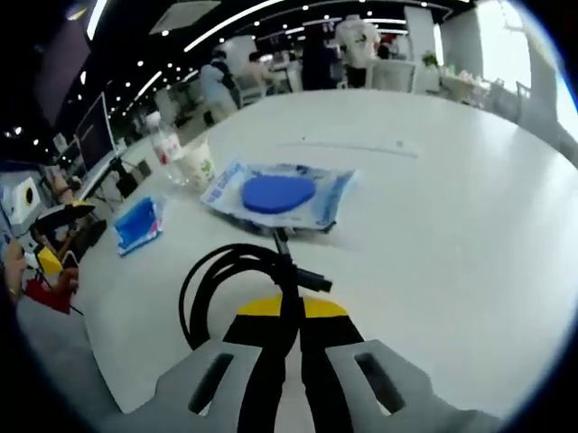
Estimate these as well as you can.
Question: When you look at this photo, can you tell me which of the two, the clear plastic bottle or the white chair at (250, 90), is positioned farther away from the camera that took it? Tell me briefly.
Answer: Looks like the white chair.

